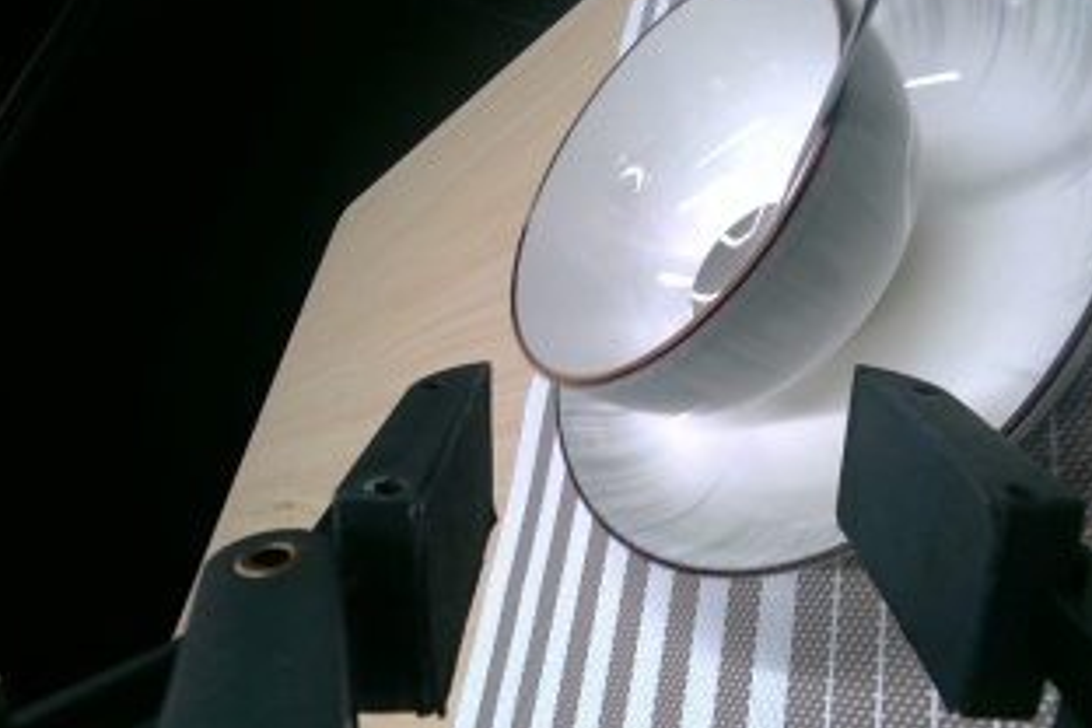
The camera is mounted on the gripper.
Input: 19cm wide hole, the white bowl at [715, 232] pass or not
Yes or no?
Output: yes
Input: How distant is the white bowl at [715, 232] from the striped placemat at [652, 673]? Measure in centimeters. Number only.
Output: 13.4
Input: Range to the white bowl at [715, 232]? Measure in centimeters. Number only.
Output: 23.6
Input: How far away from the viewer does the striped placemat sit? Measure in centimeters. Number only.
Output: 22.2
